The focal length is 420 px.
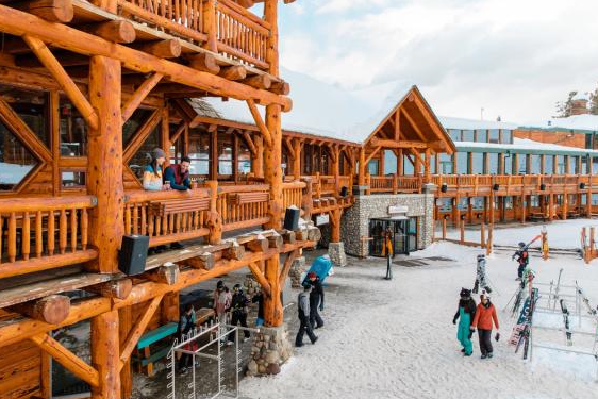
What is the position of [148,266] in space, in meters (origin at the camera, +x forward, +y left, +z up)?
(6.10, 2.16, -0.96)

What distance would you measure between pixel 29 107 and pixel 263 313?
23.4 ft

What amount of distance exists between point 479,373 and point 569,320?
5.22 m

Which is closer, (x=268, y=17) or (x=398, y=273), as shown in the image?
(x=268, y=17)

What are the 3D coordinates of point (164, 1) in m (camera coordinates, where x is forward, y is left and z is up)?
(6.39, 2.05, 3.02)

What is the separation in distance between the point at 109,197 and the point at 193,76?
2760 mm

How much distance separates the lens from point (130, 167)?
10.3 metres

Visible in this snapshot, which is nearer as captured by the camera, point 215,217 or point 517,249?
point 215,217

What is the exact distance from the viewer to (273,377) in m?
9.84

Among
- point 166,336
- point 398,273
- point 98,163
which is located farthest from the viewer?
point 398,273

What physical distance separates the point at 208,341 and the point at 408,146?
56.7ft

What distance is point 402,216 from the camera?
23669mm

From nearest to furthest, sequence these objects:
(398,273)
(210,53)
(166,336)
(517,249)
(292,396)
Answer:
(210,53) < (292,396) < (166,336) < (398,273) < (517,249)

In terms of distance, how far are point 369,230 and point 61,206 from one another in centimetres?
1965

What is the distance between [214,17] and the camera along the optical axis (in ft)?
24.6

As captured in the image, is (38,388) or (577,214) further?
(577,214)

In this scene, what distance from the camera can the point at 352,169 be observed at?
75.9ft

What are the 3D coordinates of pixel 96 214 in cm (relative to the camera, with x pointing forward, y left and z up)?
(546, 261, -19)

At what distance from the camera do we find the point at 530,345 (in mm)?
10926

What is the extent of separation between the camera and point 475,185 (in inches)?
1252

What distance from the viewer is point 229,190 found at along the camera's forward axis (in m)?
8.11

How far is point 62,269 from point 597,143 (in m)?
52.4

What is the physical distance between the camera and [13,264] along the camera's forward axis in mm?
4510
